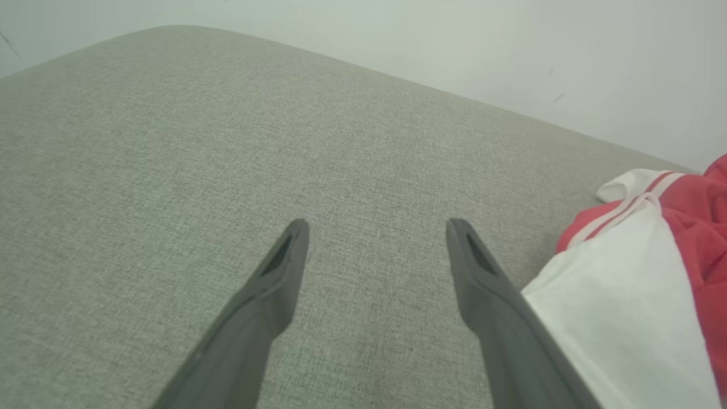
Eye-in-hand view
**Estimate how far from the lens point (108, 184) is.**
7.8 in.

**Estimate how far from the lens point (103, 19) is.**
23.8 in.

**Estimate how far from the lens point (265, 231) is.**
7.6 in.

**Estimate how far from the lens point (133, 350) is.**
5.6 in.

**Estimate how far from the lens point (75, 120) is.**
9.3 in.

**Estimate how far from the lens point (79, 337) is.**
5.6 in.

